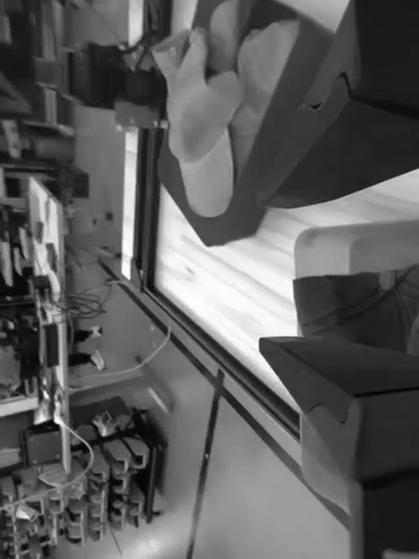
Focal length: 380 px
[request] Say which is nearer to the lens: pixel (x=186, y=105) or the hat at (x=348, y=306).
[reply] The hat at (x=348, y=306) is nearer.
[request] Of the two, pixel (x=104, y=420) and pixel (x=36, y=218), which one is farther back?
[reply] Looks like pixel (x=104, y=420).
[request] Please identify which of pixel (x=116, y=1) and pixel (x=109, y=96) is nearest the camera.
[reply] Pretty sure it's pixel (x=109, y=96).
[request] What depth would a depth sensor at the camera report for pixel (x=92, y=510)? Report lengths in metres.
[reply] It's roughly 3.48 m from the lens.
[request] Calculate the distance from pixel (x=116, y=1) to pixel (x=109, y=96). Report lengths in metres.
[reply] Roughly 2.91 m.
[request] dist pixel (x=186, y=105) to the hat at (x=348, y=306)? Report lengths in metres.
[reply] Best guess: 0.25 m.
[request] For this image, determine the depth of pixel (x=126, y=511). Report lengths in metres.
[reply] 3.58 m or so.
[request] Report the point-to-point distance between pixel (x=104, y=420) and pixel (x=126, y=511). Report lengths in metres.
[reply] Roughly 1.00 m in a straight line.
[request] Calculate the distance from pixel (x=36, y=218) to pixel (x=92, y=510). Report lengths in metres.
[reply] My estimate is 2.82 m.
